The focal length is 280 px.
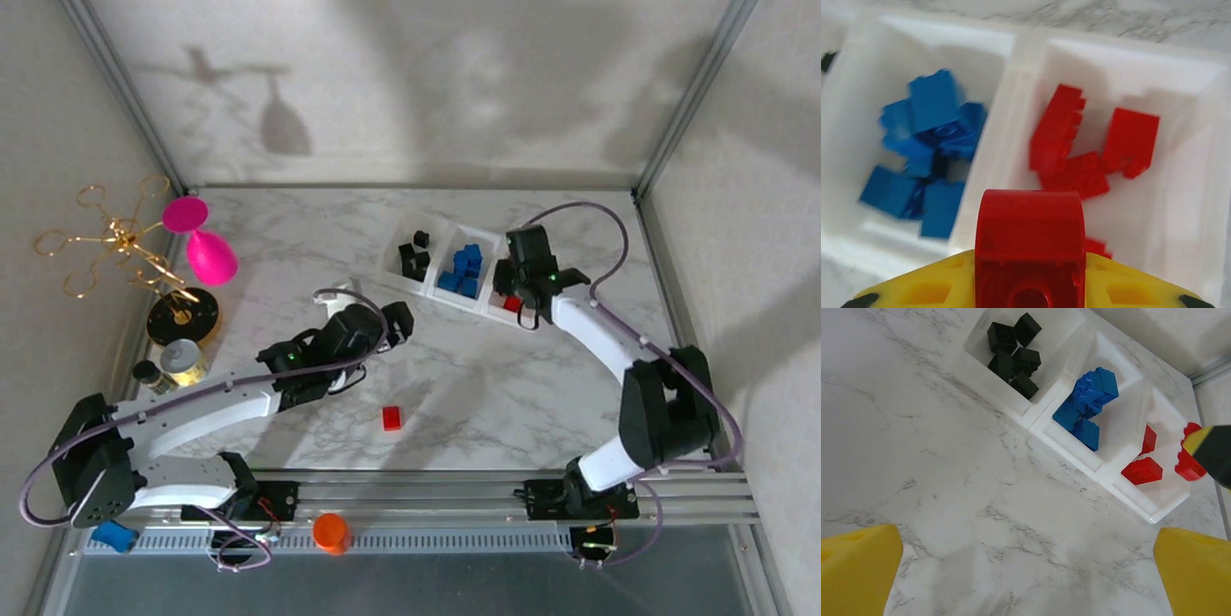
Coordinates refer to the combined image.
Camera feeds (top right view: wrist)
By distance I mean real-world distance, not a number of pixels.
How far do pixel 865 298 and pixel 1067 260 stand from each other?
0.049m

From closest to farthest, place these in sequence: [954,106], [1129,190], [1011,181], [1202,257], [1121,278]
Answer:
[1121,278], [1202,257], [1011,181], [954,106], [1129,190]

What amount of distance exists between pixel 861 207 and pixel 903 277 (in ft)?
0.562

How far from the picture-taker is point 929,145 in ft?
0.651

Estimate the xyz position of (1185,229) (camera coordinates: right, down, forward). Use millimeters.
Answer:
(87, 41, 148)

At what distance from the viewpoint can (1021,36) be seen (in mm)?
172

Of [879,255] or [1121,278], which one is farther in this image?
[879,255]

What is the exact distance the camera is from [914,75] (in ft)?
0.783

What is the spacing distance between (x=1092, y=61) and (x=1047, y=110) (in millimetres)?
42

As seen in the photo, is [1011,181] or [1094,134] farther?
[1094,134]

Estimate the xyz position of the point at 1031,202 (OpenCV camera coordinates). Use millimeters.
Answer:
(2, 15, 86)

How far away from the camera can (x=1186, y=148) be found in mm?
173

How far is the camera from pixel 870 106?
20.3 cm

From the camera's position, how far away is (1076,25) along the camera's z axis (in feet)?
0.865

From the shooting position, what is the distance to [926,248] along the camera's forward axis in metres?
0.204

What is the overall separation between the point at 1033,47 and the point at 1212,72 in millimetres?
102

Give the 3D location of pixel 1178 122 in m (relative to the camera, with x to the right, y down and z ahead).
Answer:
(0.110, -0.023, 0.196)

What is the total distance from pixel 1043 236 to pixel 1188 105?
15.6 centimetres

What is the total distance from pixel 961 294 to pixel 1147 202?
0.178 meters

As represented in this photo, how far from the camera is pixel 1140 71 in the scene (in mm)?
170

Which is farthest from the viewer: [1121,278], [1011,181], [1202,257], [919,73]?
[919,73]

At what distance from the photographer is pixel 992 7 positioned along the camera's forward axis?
0.284 m

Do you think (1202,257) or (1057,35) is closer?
(1202,257)
